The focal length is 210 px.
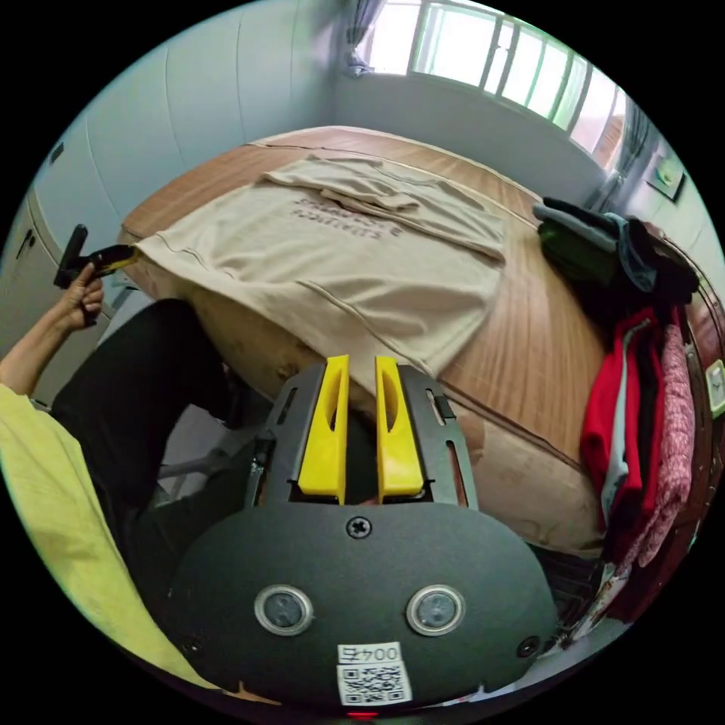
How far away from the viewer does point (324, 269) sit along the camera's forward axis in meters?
0.328

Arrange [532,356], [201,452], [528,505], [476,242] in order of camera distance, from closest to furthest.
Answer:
1. [528,505]
2. [532,356]
3. [476,242]
4. [201,452]

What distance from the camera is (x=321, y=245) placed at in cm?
35.6

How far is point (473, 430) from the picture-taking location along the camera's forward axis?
257 millimetres

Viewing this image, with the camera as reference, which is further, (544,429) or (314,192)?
(314,192)

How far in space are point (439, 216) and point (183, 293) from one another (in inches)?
24.62

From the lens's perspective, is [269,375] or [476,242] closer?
[269,375]

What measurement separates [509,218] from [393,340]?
2.532ft

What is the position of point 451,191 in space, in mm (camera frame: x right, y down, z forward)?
(296, -605, 531)

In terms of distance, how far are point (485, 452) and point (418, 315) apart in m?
0.216

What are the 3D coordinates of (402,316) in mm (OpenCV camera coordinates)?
(51, -72, 277)

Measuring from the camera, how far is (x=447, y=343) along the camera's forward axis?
0.281 metres

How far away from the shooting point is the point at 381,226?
0.400 metres

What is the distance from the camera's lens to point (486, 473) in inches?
9.95

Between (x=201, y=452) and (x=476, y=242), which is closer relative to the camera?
(x=476, y=242)

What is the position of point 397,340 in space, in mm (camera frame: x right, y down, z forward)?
(44, -39, 274)

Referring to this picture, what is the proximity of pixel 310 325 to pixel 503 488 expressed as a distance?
366 millimetres

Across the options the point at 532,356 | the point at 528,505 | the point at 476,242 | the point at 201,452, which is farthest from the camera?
the point at 201,452

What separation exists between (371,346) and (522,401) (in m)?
0.251

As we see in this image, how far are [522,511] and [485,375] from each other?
259 mm

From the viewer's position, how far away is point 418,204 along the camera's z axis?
44.2 cm

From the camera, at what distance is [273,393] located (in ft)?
1.169

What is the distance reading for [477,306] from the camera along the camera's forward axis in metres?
0.315
